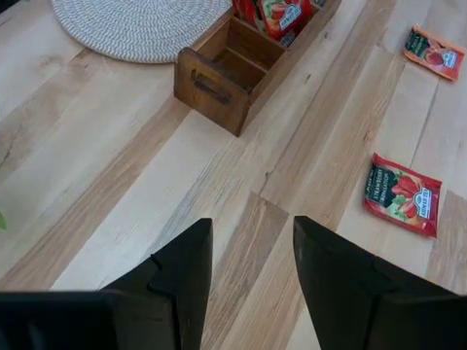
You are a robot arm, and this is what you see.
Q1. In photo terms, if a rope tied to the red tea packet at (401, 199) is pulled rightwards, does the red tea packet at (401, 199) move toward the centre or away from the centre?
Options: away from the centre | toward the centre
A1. away from the centre

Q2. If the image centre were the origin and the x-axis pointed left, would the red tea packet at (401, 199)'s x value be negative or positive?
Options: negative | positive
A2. negative

